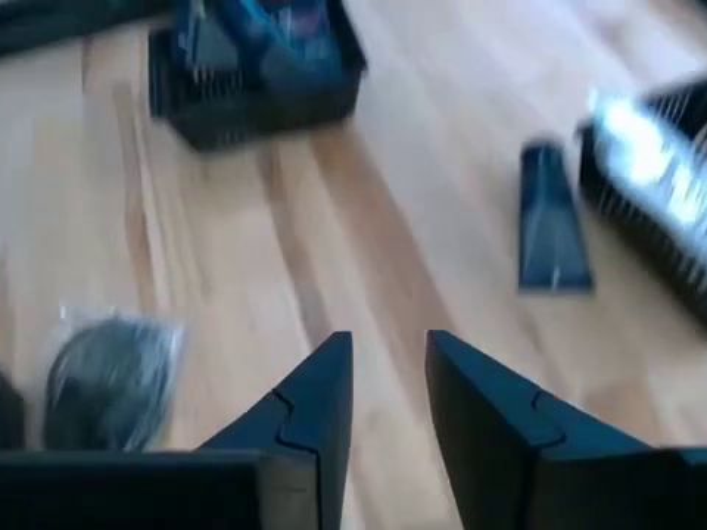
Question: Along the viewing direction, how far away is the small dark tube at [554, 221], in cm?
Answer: About 29.7 cm from the camera.

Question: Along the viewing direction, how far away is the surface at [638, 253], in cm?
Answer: About 29.6 cm from the camera.

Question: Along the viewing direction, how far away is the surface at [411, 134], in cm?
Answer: About 36.7 cm from the camera.

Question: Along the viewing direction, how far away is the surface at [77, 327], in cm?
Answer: About 30.4 cm from the camera.

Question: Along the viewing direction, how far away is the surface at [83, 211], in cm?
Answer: About 35.4 cm from the camera.

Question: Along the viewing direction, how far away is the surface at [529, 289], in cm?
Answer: About 29.3 cm from the camera.

